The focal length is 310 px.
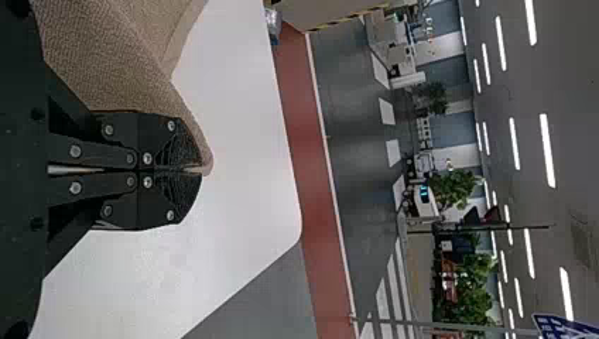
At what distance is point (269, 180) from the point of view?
0.445 m

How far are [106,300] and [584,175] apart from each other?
538.2cm

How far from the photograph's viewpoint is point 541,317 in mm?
2448

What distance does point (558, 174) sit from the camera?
4.876 m

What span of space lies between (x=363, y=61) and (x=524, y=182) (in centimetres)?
474.9

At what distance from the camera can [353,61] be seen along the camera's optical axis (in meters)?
4.838

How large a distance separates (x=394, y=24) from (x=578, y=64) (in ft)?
10.787

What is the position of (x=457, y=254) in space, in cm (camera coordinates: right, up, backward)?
(570.4, -323.9, -1137.9)

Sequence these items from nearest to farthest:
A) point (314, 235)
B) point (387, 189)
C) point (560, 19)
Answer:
point (314, 235)
point (560, 19)
point (387, 189)

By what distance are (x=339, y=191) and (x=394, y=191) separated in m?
3.554

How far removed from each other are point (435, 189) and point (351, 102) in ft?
16.671

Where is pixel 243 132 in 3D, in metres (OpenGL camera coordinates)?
(-0.080, 0.048, -0.407)

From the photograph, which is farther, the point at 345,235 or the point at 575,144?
the point at 575,144

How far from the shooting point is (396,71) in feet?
28.288

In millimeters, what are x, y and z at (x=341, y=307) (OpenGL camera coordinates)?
(350, -1314, -2887)

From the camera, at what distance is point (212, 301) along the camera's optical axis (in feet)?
1.030

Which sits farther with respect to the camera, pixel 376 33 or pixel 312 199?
pixel 376 33

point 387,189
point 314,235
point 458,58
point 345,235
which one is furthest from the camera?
point 458,58

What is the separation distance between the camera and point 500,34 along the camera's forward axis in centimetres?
707.0

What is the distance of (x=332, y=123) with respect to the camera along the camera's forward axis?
345.6 cm

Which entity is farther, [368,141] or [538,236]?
[538,236]

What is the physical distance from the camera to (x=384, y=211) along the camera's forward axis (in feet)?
17.468

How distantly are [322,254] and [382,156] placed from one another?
3.520m
